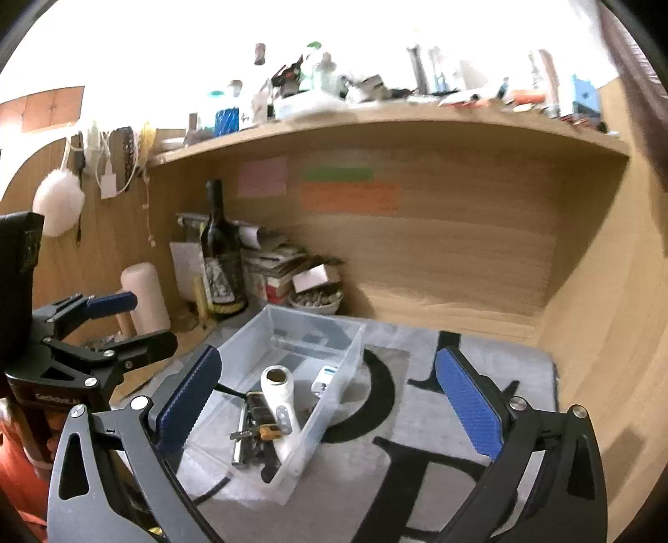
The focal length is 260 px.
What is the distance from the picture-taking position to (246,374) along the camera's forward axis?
363mm

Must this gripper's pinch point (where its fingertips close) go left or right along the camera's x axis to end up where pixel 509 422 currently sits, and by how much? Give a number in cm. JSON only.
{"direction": "right", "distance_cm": 5.6}

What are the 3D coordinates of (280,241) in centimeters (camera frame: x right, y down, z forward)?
(-10.4, -7.8, 56.0)

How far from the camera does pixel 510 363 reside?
12.65 inches

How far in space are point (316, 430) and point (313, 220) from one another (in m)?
0.415

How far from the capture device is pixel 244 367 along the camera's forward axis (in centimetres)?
35.7

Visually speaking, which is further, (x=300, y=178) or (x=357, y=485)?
(x=300, y=178)

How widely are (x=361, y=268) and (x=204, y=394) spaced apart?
46.2 cm

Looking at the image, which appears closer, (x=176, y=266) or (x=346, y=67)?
(x=346, y=67)

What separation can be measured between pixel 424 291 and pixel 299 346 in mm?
262

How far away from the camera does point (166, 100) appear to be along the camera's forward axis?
428mm

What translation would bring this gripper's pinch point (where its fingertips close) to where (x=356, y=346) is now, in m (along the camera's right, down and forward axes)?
(0.039, 0.058, 0.213)

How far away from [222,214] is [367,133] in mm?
284

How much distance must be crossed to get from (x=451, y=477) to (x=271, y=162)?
0.635m

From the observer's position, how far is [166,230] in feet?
1.635

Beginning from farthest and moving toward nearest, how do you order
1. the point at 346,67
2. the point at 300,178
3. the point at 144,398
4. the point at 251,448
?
1. the point at 300,178
2. the point at 346,67
3. the point at 251,448
4. the point at 144,398

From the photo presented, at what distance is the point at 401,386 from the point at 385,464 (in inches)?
5.15

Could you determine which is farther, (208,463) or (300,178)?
(300,178)

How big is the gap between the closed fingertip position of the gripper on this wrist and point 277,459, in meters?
0.189

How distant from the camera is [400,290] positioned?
0.507m

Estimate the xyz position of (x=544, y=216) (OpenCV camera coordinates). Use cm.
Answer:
(38.3, -10.8, 32.6)

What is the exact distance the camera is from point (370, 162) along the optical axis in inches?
17.42

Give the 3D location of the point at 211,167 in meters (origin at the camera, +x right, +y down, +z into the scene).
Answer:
(-0.305, -0.286, 0.583)

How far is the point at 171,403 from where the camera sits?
0.065m

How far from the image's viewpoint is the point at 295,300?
20.24 inches

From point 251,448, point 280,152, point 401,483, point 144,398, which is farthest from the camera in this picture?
point 280,152

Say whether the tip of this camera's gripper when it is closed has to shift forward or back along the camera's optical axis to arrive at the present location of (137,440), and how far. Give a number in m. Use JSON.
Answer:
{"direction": "back", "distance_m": 0.084}
